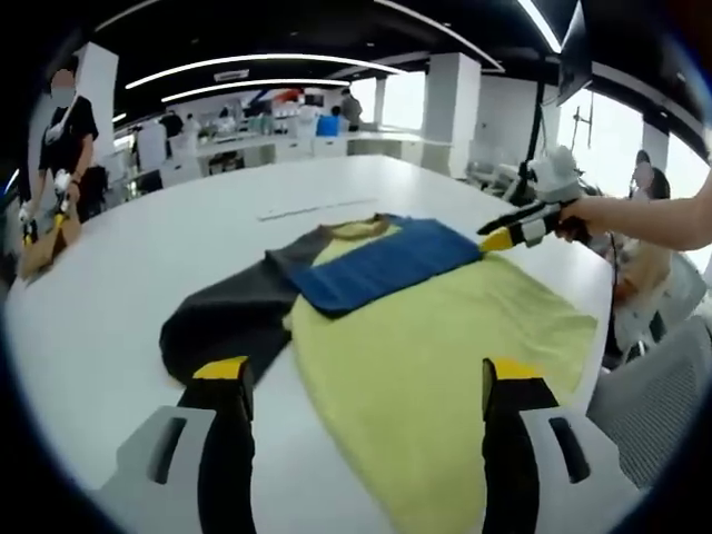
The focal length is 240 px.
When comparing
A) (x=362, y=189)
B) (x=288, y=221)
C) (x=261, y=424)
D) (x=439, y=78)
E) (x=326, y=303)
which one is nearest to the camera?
(x=261, y=424)

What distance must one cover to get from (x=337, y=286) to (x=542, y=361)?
0.26 metres

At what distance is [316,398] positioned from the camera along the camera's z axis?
6.53 inches

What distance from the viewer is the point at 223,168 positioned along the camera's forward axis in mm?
3754

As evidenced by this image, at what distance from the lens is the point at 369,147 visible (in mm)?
3079

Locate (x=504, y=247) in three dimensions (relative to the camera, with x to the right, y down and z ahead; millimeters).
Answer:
(195, -20, 292)

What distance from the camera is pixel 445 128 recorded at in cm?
365.0

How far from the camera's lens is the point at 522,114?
3119 millimetres

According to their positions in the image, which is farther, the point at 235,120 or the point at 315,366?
the point at 235,120

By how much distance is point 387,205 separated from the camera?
53.5 centimetres

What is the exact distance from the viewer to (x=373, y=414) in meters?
0.16

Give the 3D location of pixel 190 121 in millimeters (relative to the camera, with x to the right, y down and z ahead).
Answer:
(-4144, -3322, 3689)

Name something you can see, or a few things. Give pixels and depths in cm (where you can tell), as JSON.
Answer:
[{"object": "white table", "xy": [134, 256]}, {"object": "yellow garment", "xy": [446, 367], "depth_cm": 19.7}]

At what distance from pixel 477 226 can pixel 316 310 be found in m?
0.40

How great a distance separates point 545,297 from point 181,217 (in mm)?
764

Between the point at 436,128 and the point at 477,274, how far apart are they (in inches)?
175.56

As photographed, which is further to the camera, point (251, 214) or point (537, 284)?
point (251, 214)

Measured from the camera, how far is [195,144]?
164.9 cm
